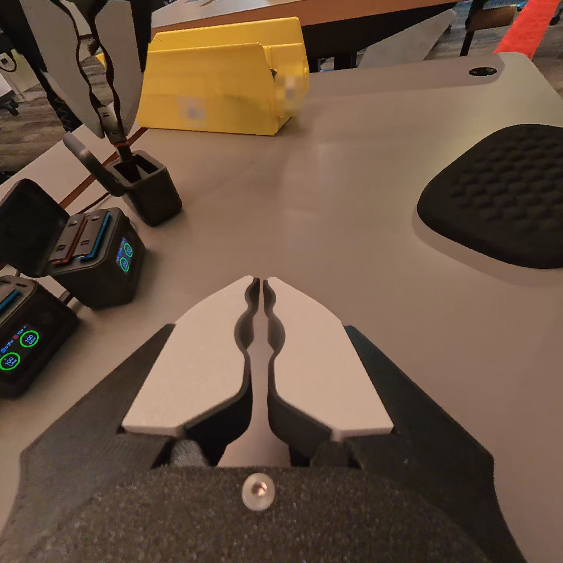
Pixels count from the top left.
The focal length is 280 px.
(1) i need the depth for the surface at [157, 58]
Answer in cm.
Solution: 38.2 centimetres
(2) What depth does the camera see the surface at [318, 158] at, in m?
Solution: 0.357 metres
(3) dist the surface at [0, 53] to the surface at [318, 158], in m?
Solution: 1.919 metres
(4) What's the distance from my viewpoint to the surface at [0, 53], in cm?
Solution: 131.0 centimetres
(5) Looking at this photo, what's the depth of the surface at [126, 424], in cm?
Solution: 5.9 centimetres
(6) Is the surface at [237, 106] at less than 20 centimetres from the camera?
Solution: no
